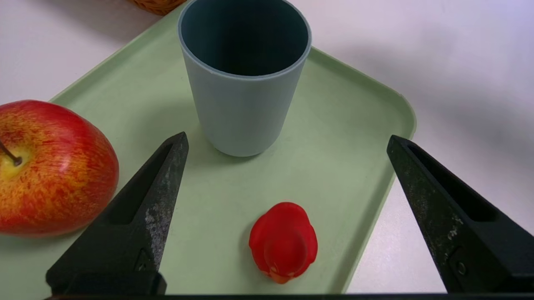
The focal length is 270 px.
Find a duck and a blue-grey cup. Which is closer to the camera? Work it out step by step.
Duck: at (283, 242), depth ≈ 15.5 cm
Blue-grey cup: at (242, 83), depth ≈ 13.1 cm
Comparison: 13.1 < 15.5
Closer: blue-grey cup
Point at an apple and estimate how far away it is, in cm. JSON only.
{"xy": [49, 167], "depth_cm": 13.8}
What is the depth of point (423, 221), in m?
0.094
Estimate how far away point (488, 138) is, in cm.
26.2
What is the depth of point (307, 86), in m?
0.266
